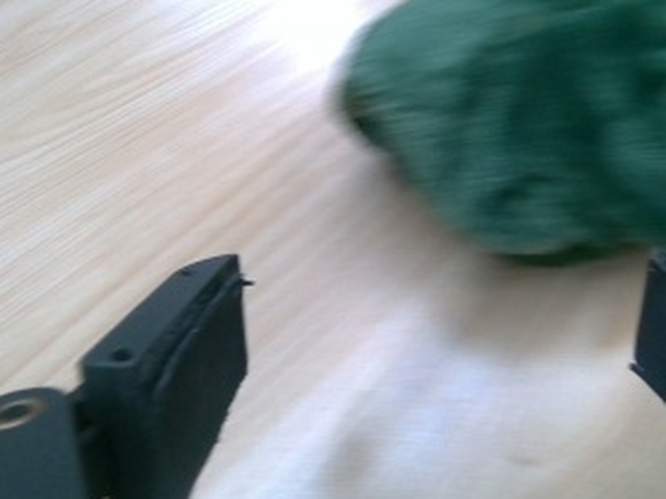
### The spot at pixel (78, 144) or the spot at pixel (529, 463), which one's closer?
spot at pixel (529, 463)

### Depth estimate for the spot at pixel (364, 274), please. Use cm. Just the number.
17.3

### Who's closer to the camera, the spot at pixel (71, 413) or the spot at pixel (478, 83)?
spot at pixel (71, 413)

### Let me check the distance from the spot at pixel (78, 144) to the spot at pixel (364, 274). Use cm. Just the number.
13.9

